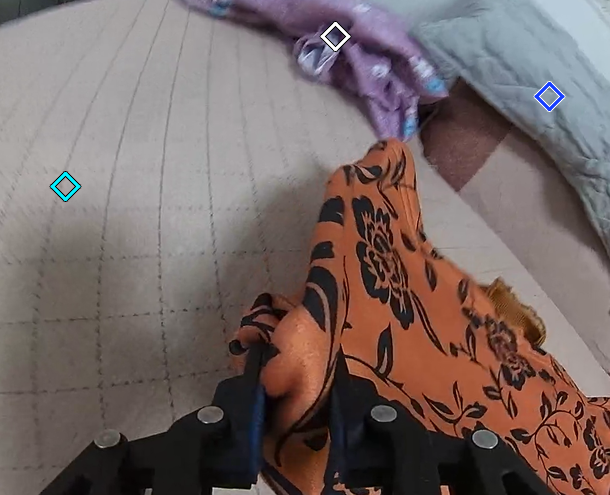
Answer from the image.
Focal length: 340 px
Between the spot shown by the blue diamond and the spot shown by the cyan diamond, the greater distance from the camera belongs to the spot shown by the blue diamond.
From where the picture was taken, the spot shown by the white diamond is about 353mm away.
